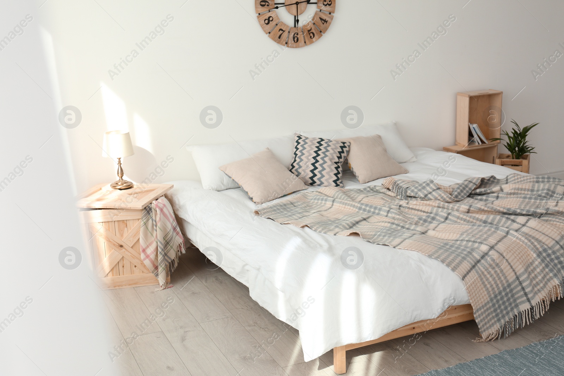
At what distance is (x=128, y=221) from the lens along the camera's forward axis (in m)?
2.74

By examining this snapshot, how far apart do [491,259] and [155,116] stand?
7.59 ft

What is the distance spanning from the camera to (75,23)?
2.88m

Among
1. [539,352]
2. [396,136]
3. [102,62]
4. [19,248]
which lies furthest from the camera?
[396,136]

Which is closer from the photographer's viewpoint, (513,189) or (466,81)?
(513,189)

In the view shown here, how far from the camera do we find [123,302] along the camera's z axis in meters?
2.62

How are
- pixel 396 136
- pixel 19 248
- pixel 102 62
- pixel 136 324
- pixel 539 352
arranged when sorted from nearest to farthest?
pixel 19 248 → pixel 539 352 → pixel 136 324 → pixel 102 62 → pixel 396 136

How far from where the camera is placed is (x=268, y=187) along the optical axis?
9.59ft

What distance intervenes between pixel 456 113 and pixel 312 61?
1589mm

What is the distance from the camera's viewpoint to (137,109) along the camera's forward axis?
3156mm

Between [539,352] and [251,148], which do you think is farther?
[251,148]

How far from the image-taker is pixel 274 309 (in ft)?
6.82

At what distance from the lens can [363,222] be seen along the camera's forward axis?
2414 mm

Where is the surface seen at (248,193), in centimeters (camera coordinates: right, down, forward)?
(-21, 4, 291)

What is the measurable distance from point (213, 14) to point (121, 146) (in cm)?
115

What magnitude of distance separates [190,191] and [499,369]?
2.03m

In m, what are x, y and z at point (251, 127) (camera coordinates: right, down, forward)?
(-0.23, -0.46, 3.51)

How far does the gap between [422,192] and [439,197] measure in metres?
0.11

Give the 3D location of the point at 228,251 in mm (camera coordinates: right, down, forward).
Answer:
(-292, 343, 2490)

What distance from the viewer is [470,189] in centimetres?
271

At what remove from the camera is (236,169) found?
119 inches

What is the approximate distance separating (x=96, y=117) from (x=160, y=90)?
460 millimetres
